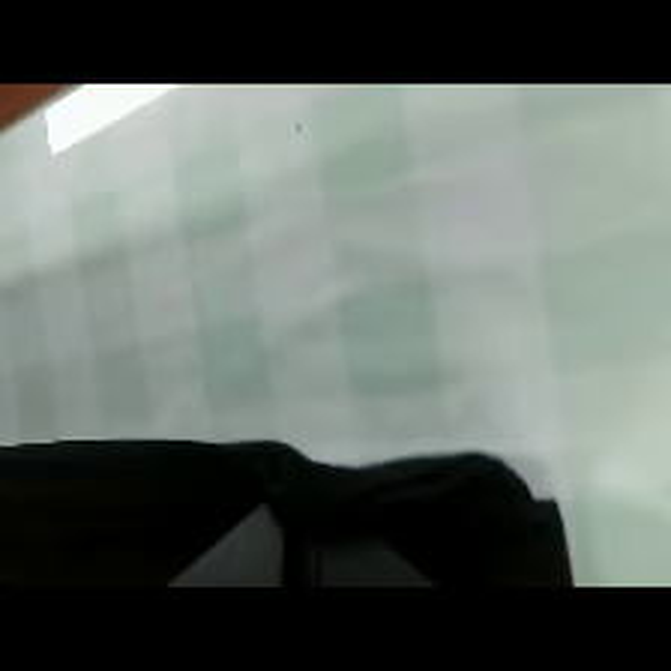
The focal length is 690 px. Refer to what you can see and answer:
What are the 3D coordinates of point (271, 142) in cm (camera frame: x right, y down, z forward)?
(-0.8, -9.6, 28.6)

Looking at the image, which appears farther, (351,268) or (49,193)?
(49,193)

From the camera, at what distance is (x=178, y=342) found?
12.62 inches

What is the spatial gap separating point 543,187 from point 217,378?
0.156m

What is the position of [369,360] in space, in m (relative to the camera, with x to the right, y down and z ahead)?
(0.030, -0.004, 0.259)

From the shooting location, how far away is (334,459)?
27.8 centimetres

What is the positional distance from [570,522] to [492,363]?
5.7 centimetres

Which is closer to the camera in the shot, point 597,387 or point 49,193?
point 597,387

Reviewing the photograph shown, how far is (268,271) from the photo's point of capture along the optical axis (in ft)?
0.941

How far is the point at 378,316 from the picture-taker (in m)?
0.256

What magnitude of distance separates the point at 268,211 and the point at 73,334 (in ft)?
0.468

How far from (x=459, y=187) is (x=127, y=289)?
0.573 ft

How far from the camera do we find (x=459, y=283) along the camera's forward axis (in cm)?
23.8

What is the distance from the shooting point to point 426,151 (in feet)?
0.805

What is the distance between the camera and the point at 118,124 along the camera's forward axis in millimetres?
336

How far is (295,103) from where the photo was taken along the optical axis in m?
0.278

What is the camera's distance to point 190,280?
0.313 m

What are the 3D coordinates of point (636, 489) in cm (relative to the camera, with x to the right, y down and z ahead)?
(10.5, 3.6, 20.9)

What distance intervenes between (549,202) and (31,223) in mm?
284

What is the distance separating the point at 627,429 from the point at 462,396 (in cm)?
5.2

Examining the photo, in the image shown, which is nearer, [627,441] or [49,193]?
[627,441]
